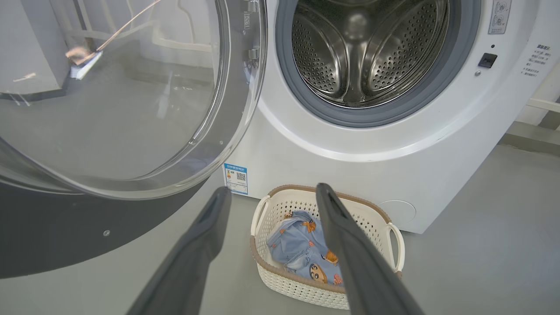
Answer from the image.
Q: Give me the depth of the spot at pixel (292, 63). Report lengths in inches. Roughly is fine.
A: About 15 in from the camera.
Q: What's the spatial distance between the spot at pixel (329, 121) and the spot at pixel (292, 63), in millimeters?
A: Close to 138 mm.
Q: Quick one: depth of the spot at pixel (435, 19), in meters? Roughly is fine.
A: The camera is 0.33 m from the spot at pixel (435, 19).
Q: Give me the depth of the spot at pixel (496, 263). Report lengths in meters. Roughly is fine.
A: Roughly 0.52 m.
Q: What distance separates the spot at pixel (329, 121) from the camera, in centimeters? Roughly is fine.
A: 45 cm, roughly.
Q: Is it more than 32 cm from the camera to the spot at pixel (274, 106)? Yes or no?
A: Yes
